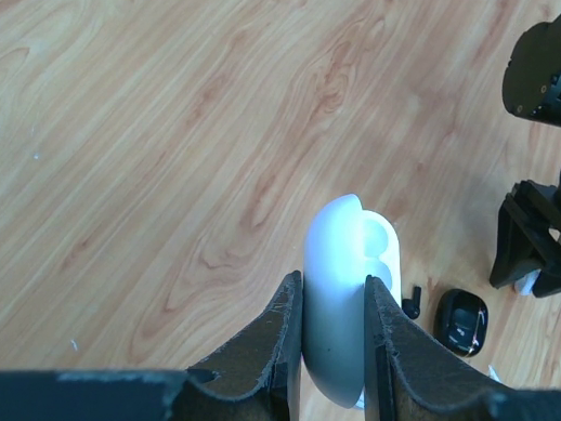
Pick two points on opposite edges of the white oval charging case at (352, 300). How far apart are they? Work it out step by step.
Real span ≈ 6.2 cm
Opposite edges: (350, 407), (354, 195)
Span in pixels = √((354 − 350)² + (407 − 195)²) = 212 px
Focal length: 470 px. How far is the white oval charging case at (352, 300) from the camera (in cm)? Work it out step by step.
Distance from the camera = focal length × real span / span in pixels = 470 × 6.2 / 212 = 13.7 cm
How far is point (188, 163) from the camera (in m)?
0.34
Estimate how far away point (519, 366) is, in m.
0.41
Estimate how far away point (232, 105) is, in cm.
37.2
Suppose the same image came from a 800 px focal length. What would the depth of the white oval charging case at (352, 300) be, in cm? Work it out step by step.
Distance from the camera = focal length × real span / span in pixels = 800 × 6.2 / 212 = 23.4 cm
